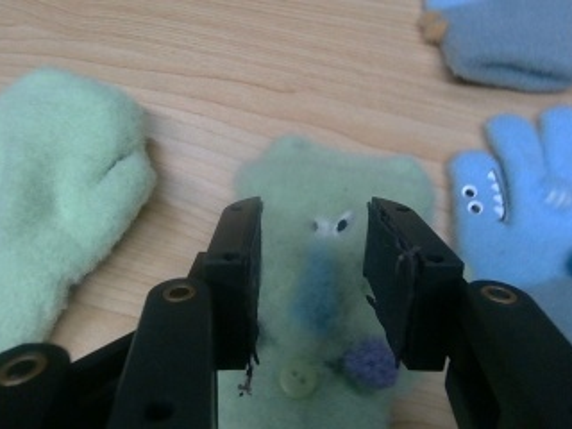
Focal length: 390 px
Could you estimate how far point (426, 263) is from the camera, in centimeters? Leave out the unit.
7.2
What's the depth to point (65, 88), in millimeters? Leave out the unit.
151
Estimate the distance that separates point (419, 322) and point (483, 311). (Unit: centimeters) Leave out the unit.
1.3
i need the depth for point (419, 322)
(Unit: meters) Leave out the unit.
0.075
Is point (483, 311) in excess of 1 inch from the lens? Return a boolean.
true
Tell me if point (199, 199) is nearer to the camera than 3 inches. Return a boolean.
false
